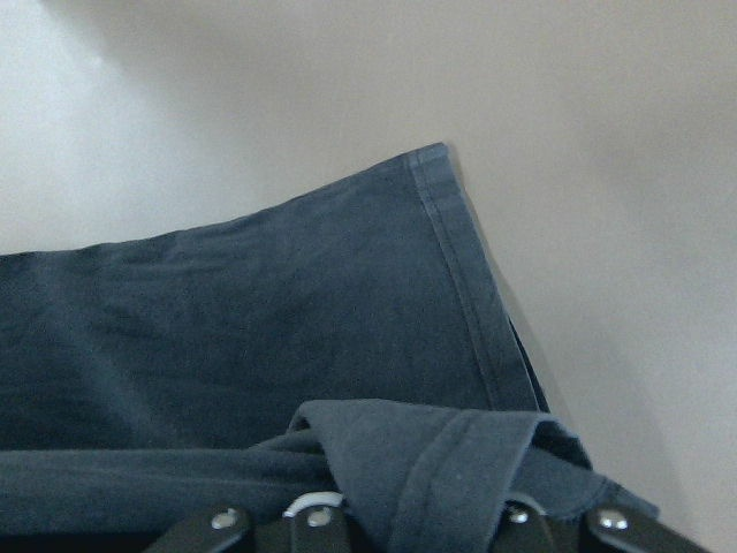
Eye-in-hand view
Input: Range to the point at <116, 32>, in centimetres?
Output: 43.7 cm
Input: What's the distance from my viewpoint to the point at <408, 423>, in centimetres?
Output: 13.6 cm
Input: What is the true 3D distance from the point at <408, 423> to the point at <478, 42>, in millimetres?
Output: 334 mm
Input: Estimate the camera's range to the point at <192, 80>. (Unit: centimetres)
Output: 40.7 cm
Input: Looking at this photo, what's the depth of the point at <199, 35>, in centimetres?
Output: 42.6 cm
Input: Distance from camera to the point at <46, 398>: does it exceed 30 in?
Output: no
